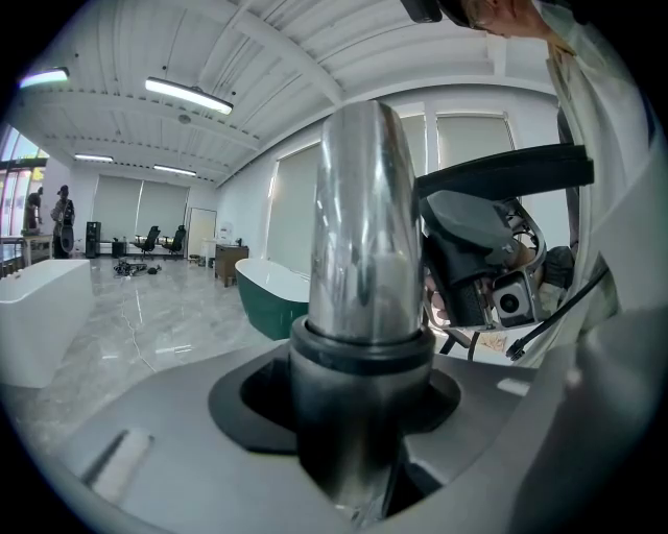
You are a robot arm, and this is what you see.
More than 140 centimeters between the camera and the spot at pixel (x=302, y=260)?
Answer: Yes.
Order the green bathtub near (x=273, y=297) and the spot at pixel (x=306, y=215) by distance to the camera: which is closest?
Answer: green bathtub near (x=273, y=297)
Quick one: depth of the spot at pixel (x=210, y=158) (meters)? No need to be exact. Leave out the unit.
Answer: 2.95
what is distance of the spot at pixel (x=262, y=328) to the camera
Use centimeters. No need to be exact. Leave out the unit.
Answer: 148
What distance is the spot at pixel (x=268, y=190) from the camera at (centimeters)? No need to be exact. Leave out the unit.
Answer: 267
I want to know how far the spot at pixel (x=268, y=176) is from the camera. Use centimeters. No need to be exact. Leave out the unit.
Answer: 270
